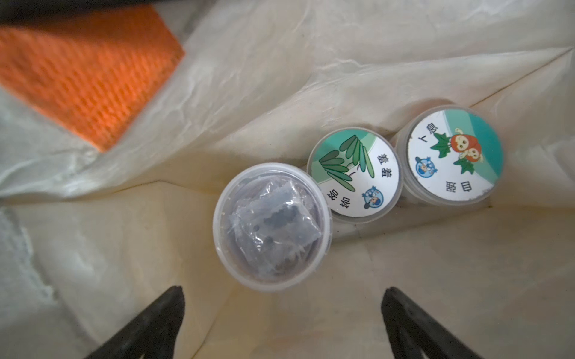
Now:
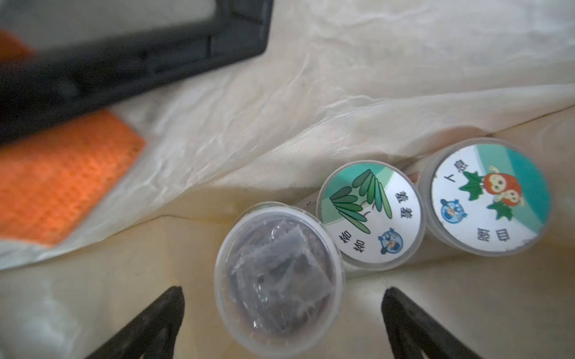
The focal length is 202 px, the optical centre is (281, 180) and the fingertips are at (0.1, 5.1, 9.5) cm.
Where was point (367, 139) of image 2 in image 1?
[353, 110]
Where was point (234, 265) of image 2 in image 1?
[231, 217]
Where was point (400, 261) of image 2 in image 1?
[381, 214]
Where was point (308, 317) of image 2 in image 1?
[299, 259]
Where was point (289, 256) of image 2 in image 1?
[282, 207]
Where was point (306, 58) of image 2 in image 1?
[307, 5]
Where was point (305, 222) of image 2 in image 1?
[297, 177]
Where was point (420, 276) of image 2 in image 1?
[396, 237]
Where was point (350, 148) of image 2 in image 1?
[337, 119]
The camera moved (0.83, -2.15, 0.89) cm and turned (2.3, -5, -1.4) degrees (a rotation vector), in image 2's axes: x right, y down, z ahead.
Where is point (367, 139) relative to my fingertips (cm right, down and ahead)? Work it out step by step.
Same point in image 1: (353, 110)
Lens distortion: small, but non-square pixels can throw off triangulation
Depth by eye ≈ 17.5 cm
Right of the camera ≈ 7.5 cm
Down from the camera ≈ -3.3 cm
From the fingertips = (right, down, depth) - fingertips = (7.5, -3.3, 17.5) - (0.1, 5.1, 9.5) = (7.4, -8.4, 8.0) cm
Is that point where the fingertips would close? no
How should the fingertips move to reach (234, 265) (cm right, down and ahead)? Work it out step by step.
Same point in image 1: (231, 217)
Lens distortion: small
Without the rotation = (231, 217) rotated by (-2.3, 5, 1.4) degrees = (248, 224)
Shift in y = 224 - 265 = -41 px
Pixels from centre = 224 - 180 = 44 px
Depth = (focal length × move down - pixels from centre × move ahead) / shift = (202 × (-2.15) - 44 × 0.89) / (-41) = (-434.3 - 39.16) / (-41) = -473.46 / (-41) = 11.5 cm
Right of the camera ≈ -2.7 cm
Down from the camera ≈ 4.5 cm
From the fingertips = (right, down, depth) - fingertips = (-2.7, 4.5, 11.5) - (0.1, 5.1, 9.5) = (-2.8, -0.6, 2.0) cm
Is that point where the fingertips would close? no
